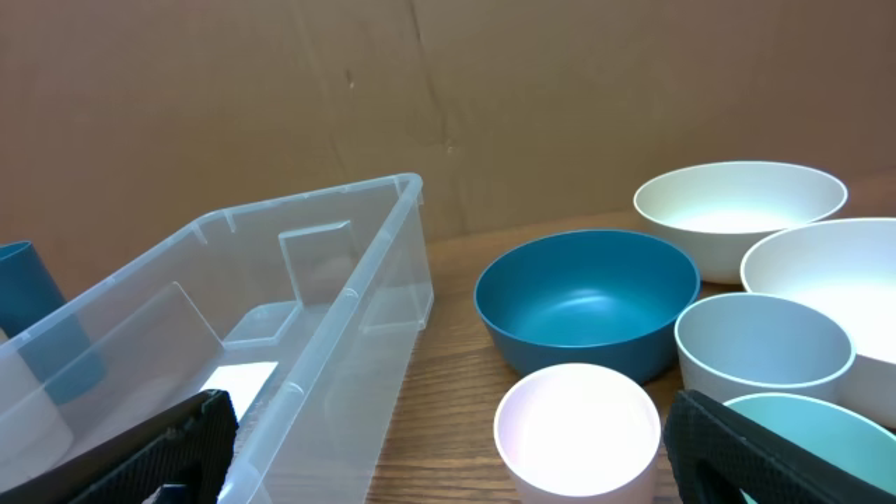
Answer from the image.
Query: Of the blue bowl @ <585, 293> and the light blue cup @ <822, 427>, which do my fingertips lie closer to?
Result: The light blue cup — that one's closer.
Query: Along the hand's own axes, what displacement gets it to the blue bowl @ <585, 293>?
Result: Using the gripper's own axes, the move from the fingertips to the blue bowl @ <585, 293> is 5.2 inches right, 5.6 inches down and 11.8 inches forward.
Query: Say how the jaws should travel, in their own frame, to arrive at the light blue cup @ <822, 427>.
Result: It's 6.2 inches right, 2.9 inches down and 2.7 inches forward in the gripper's frame.
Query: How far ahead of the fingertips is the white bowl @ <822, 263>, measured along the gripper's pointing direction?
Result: I'd say 9.4 inches.
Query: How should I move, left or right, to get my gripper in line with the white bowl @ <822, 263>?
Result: It's right for the white bowl @ <822, 263>.
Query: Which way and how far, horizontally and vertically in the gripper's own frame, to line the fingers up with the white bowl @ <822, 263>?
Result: In the gripper frame, pointing the fingers straight at the white bowl @ <822, 263> calls for a shift of 11.3 inches right and 3.2 inches down.
